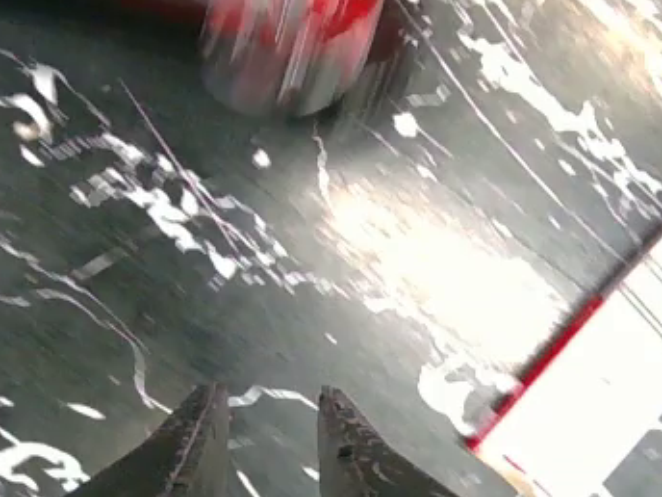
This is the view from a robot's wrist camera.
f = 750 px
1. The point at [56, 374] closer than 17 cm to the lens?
Nope.
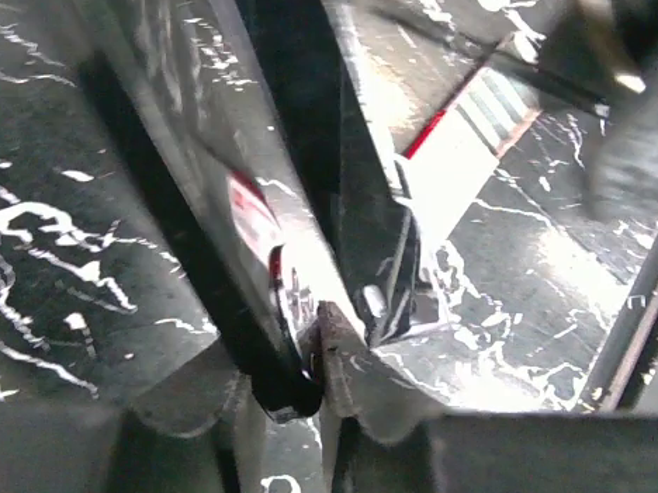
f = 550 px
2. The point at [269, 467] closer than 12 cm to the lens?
Nope.
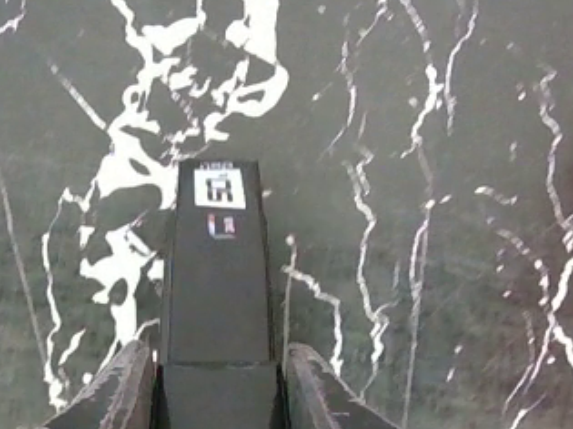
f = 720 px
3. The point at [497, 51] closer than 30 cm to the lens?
Yep.
